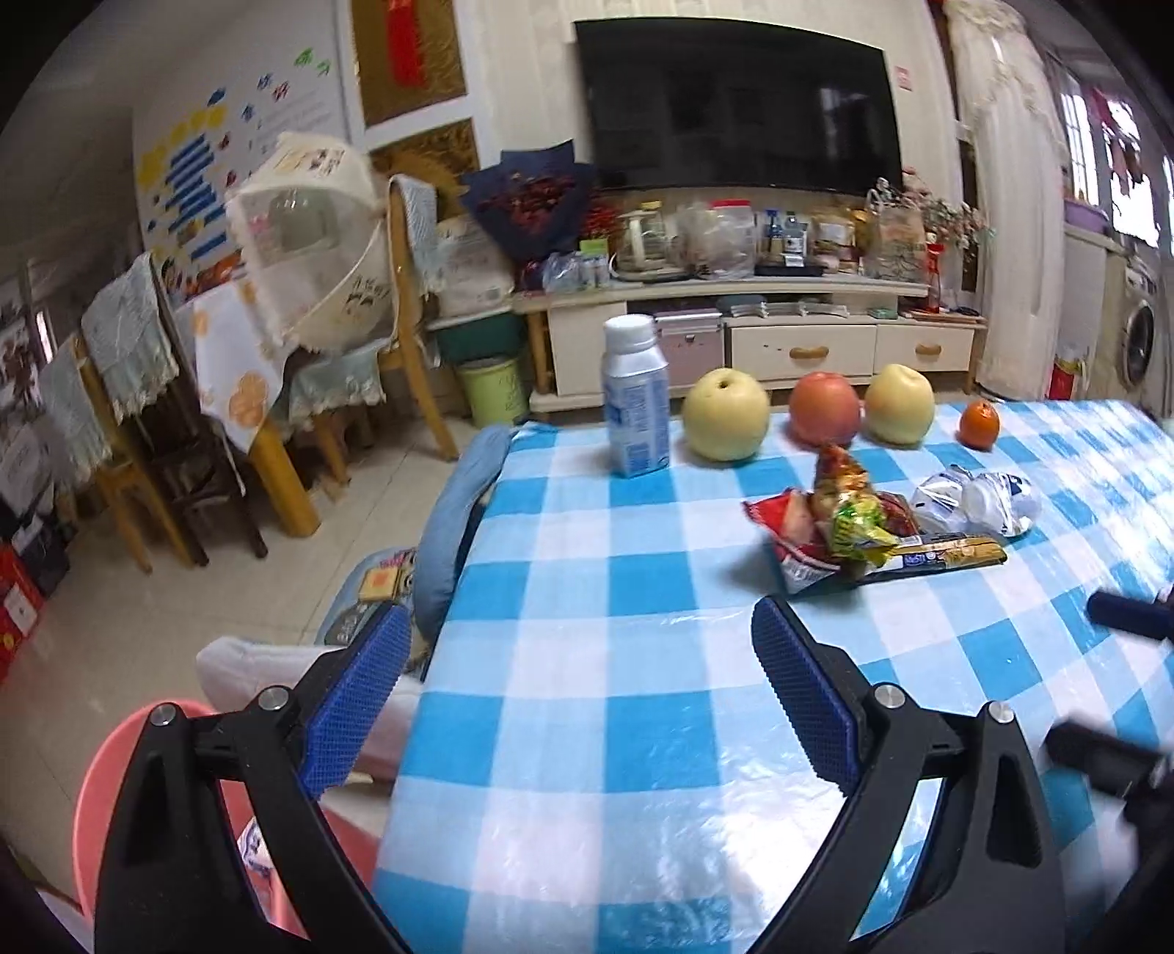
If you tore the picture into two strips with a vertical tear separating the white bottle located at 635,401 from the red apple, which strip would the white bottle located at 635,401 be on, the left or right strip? left
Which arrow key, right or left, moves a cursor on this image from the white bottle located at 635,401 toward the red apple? right
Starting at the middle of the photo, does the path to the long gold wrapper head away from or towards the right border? towards
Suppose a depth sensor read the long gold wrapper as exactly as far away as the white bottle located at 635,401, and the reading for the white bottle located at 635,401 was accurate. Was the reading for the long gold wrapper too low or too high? too high
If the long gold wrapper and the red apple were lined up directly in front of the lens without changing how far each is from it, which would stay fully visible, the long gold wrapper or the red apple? the long gold wrapper
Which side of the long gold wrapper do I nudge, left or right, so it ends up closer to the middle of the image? right
